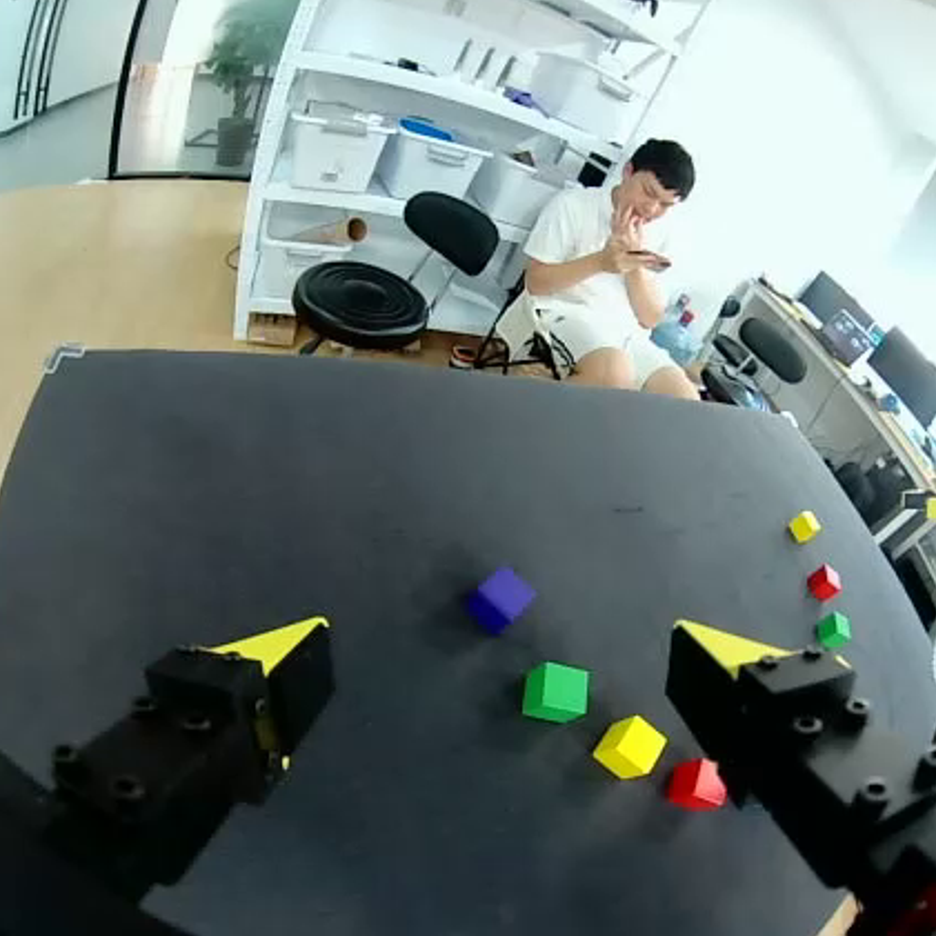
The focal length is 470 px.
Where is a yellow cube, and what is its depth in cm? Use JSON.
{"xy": [634, 745], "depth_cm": 24.6}
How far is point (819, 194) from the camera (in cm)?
207.3
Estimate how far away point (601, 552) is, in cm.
39.1
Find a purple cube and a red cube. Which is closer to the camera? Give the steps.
Purple cube: pixel (501, 601), depth: about 28.7 cm
Red cube: pixel (696, 790), depth: about 23.4 cm
Depths: 23.4 < 28.7
Answer: red cube
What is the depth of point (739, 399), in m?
1.444
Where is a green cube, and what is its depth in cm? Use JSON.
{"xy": [554, 696], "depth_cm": 25.4}
